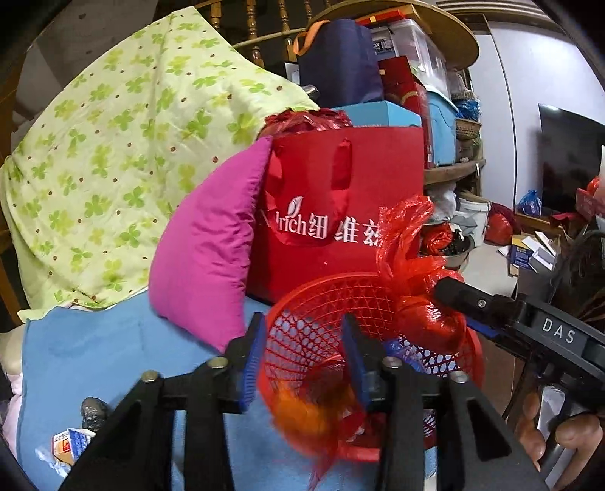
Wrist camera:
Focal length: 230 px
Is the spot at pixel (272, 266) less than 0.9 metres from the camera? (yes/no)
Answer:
yes
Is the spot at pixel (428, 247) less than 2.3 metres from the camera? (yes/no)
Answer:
yes
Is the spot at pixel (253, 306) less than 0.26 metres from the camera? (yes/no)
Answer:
no
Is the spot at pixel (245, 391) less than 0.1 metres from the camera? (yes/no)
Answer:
yes
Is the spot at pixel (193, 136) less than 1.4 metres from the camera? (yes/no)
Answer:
yes
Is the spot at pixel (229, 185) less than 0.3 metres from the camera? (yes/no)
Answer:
no
